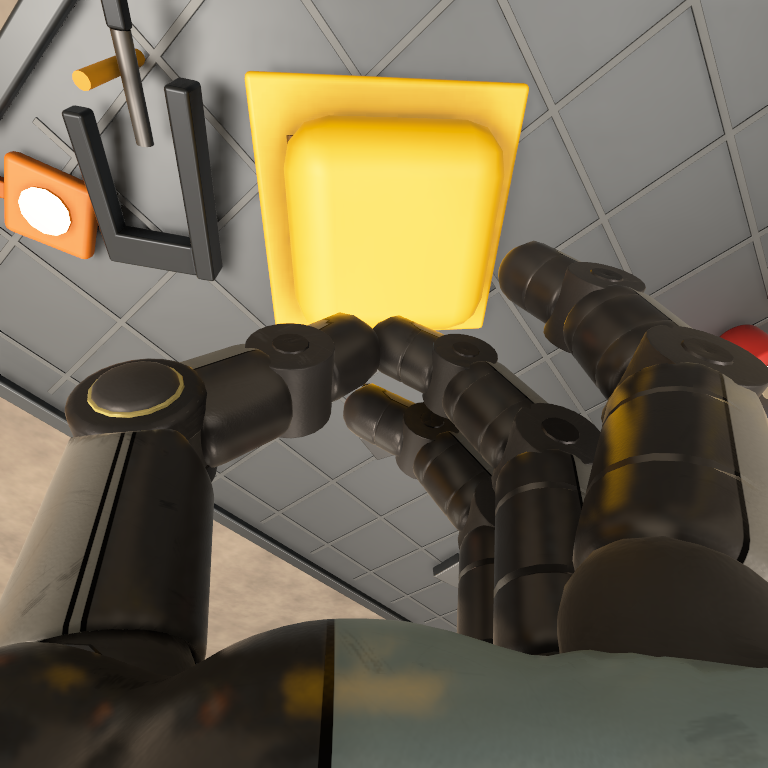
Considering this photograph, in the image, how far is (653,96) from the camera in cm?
44.8

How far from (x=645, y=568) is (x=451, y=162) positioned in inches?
16.20

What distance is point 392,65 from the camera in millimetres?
426

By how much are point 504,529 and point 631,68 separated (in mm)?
538

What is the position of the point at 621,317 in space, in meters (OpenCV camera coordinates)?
(0.057, -0.016, 0.102)

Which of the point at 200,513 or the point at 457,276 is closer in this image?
the point at 200,513

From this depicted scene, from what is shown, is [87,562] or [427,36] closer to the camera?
[87,562]

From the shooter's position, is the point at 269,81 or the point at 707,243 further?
the point at 707,243

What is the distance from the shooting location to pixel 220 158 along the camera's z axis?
0.471 metres

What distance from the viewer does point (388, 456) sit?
0.705m

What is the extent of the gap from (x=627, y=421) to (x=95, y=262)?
634 mm

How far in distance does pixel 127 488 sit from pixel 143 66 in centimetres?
51.2

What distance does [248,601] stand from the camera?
8.571ft

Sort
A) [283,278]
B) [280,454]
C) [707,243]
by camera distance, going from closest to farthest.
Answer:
[283,278]
[707,243]
[280,454]

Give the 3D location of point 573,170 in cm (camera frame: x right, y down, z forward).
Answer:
(21.6, -24.3, 48.8)

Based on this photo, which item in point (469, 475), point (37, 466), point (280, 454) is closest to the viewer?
point (469, 475)

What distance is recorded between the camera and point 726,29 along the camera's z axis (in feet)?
1.367

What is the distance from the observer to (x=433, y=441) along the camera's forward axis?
0.483 ft

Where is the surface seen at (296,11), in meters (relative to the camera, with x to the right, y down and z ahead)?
(-0.082, -0.348, 0.400)

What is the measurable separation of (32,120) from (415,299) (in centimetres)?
44.0

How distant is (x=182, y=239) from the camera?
1.639ft

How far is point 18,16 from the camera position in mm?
386

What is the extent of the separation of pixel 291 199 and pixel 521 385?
0.355 m
